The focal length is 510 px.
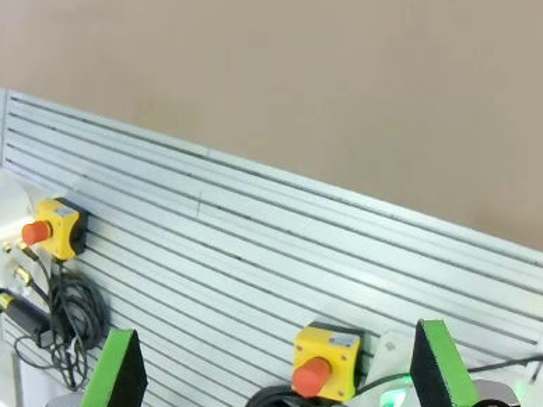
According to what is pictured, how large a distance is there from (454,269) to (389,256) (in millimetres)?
78

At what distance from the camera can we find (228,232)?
68.8 centimetres

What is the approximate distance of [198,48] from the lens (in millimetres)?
498

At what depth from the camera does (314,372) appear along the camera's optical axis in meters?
0.56

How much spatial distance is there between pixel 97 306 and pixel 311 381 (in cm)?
43.9

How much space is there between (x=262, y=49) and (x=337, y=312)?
1.118 ft

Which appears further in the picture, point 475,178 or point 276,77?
point 276,77

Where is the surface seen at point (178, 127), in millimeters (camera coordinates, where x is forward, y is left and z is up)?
(528, 98, 80)

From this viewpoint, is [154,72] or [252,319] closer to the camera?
[154,72]

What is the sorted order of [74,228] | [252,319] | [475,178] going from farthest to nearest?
[74,228] > [252,319] > [475,178]

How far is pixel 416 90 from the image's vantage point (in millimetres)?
410

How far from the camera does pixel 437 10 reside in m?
0.39

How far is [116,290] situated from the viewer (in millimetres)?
817

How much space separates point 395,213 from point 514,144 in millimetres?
211

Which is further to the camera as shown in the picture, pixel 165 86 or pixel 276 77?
pixel 165 86

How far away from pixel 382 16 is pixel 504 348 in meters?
0.40

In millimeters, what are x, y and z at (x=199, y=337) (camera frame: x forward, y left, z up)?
(750, 109, -204)

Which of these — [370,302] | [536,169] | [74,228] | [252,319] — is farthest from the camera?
[74,228]

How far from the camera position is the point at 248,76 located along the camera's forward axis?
0.48m

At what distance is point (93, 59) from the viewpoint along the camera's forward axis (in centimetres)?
56.8

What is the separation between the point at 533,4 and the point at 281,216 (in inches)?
15.61

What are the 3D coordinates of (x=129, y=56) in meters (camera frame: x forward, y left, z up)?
(0.542, 0.160, 0.165)

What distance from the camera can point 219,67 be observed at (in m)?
0.49
